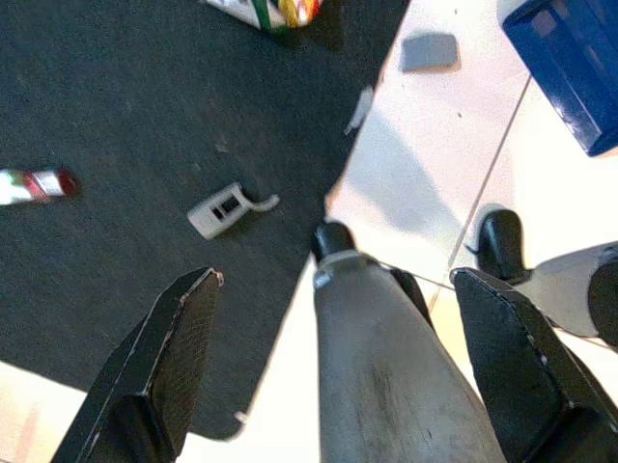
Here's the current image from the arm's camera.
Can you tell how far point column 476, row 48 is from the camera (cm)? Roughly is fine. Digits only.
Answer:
63
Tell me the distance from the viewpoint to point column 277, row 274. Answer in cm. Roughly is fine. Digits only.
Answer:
65
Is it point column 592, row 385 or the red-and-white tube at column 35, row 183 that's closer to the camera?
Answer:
point column 592, row 385
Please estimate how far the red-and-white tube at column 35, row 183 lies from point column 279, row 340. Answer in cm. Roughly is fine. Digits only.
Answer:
45
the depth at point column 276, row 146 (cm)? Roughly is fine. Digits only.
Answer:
63
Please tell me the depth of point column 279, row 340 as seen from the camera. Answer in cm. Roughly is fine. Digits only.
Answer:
66
